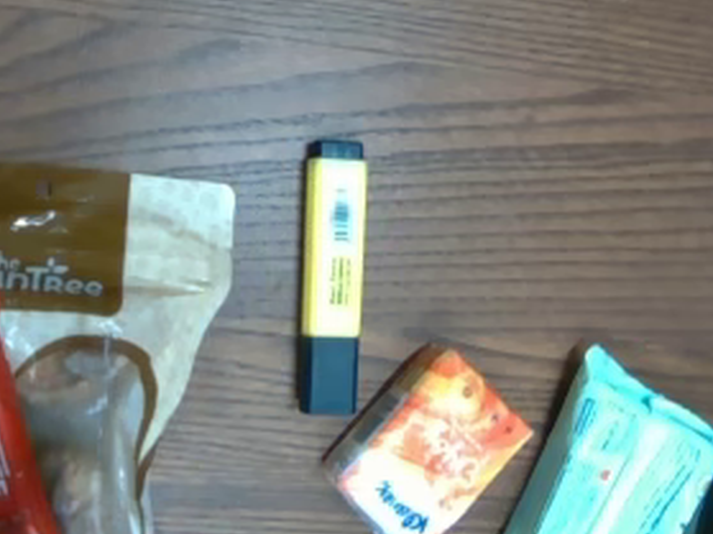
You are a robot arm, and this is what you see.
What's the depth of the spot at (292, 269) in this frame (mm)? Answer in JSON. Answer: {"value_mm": 362}
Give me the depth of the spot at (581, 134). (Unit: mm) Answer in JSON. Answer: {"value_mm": 401}
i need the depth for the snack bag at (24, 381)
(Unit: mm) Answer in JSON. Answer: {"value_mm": 304}
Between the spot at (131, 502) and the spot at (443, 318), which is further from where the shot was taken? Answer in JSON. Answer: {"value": "spot at (443, 318)"}
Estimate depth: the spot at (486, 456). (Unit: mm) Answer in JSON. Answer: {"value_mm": 364}
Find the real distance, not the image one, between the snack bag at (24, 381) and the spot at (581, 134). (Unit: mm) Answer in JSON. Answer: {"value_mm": 271}
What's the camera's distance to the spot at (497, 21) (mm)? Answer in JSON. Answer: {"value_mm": 386}
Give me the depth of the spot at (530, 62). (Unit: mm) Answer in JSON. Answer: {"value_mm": 392}
